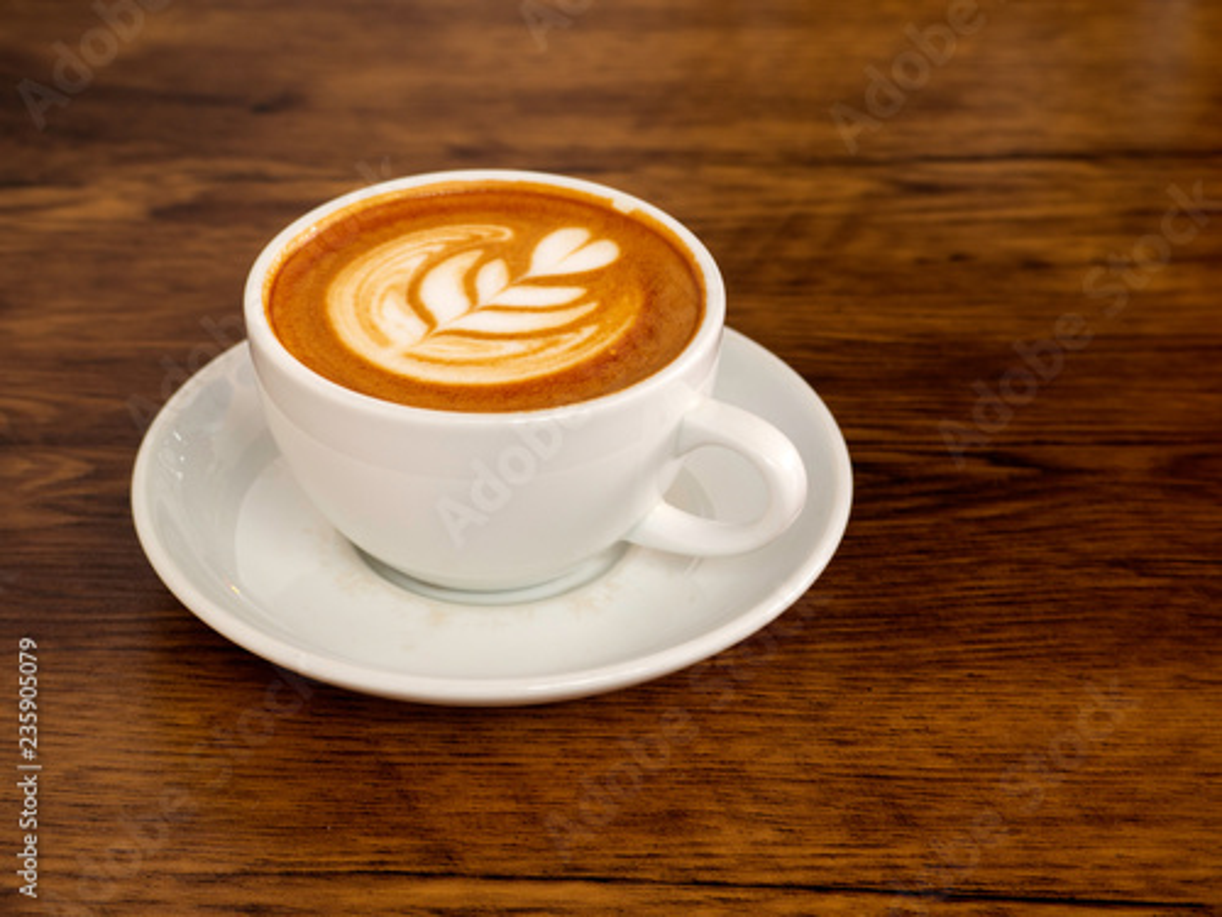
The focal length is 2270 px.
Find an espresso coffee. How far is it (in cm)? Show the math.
Pixel: (485, 294)
Edge pixels: (265, 299), (700, 294)
Apparent span = √((700 − 265)² + (299 − 294)²) = 435 px
Physical span ≈ 9.4 cm
Depth = focal length × physical span ÷ apparent span = 2270 × 9.4 ÷ 435 = 49.1 cm
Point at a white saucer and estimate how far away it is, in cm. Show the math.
Pixel: (450, 644)
Edge pixels: (147, 551), (822, 566)
Apparent span = √((822 − 147)² + (566 − 551)²) = 675 px
Physical span ≈ 14.2 cm
Depth = focal length × physical span ÷ apparent span = 2270 × 14.2 ÷ 675 = 47.8 cm
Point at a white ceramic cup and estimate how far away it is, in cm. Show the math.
Pixel: (519, 456)
Edge pixels: (270, 426), (802, 480)
Apparent span = √((802 − 270)² + (480 − 426)²) = 535 px
Physical span ≈ 10.9 cm
Depth = focal length × physical span ÷ apparent span = 2270 × 10.9 ÷ 535 = 46.2 cm
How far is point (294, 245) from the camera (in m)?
0.499
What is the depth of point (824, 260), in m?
0.614
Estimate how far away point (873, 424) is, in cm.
55.0
